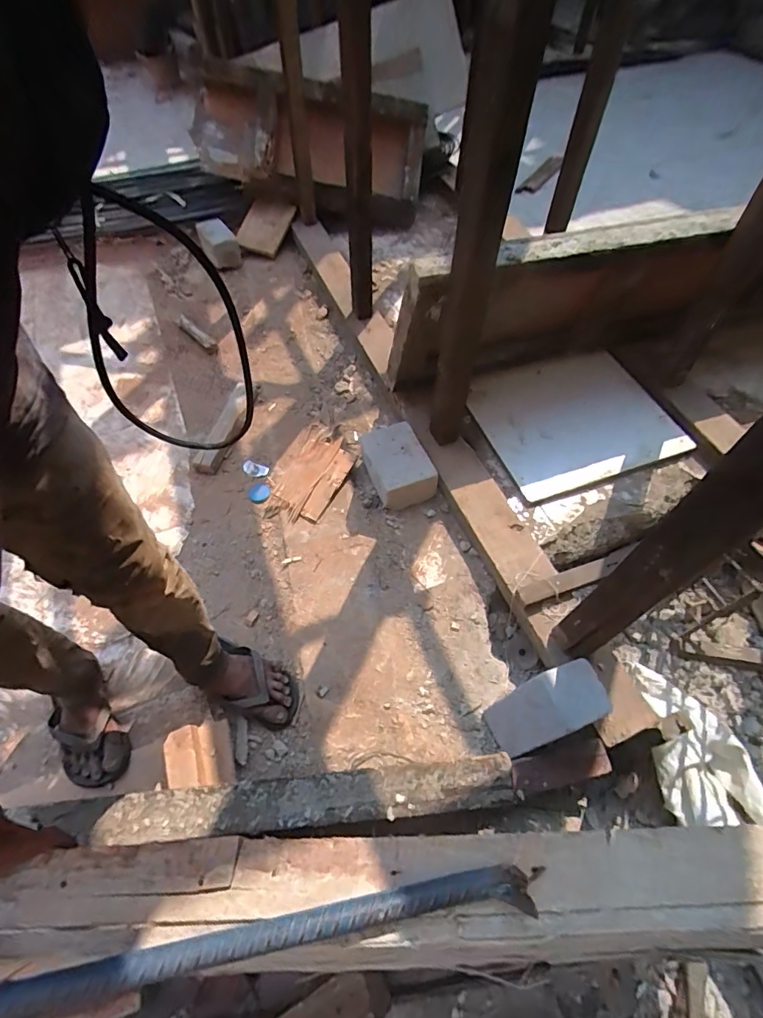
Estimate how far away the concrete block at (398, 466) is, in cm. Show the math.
Endpoints: (380, 426), (417, 505)
Real size ≈ 22.3 cm
Apparent size = sqrt((417 - 380)^2 + (505 - 426)^2) = 87 px
Focal length ≈ 470 px
Distance from the camera = focal length * real size / apparent size = 470 * 22.3 / 87 = 120.5 cm
